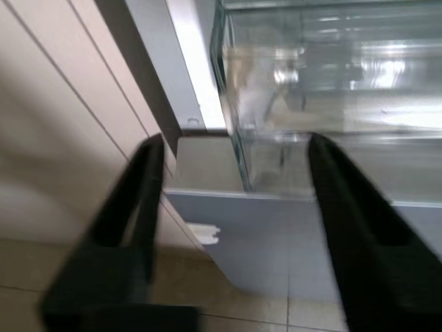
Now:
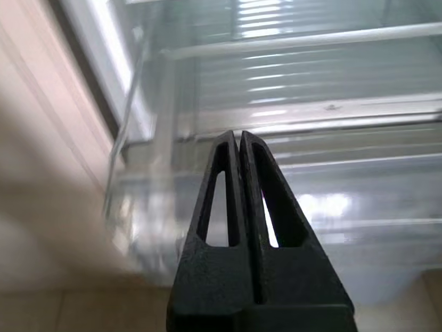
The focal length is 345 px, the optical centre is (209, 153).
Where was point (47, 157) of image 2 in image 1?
[67, 133]
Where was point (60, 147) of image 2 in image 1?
[84, 124]
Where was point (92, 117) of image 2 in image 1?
[127, 90]
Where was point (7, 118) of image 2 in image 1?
[7, 81]
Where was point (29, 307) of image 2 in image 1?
[62, 262]
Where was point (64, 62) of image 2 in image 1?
[80, 1]
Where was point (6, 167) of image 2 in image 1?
[17, 139]
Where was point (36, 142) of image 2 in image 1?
[51, 114]
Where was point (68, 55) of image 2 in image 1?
out of view
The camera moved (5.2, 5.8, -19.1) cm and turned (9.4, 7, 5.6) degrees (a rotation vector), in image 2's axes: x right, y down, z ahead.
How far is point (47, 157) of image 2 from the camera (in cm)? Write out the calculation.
In image 1: (67, 133)
Lens distortion: small
Without the rotation = (67, 133) rotated by (-9.4, -7, -5.6) degrees = (15, 207)
Disparity in y = 207 − 157 = 50 px
Pixels from centre = 207 − 153 = 54 px
Depth = (focal length × move down − pixels from centre × move ahead) ÷ disparity = (345 × 5.8 − 54 × (-19.1)) ÷ 50 = (2001 − (-1031.4)) ÷ 50 = 3032.4 ÷ 50 = 60.6 cm
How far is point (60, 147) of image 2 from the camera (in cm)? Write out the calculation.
In image 1: (84, 124)
Lens distortion: small
Without the rotation = (84, 124) rotated by (-9.4, -7, -5.6) degrees = (34, 196)
Disparity in y = 196 − 147 = 49 px
Pixels from centre = 196 − 153 = 43 px
Depth = (focal length × move down − pixels from centre × move ahead) ÷ disparity = (345 × 5.8 − 43 × (-19.1)) ÷ 49 = (2001 − (-821.3)) ÷ 49 = 2822.3 ÷ 49 = 57.6 cm
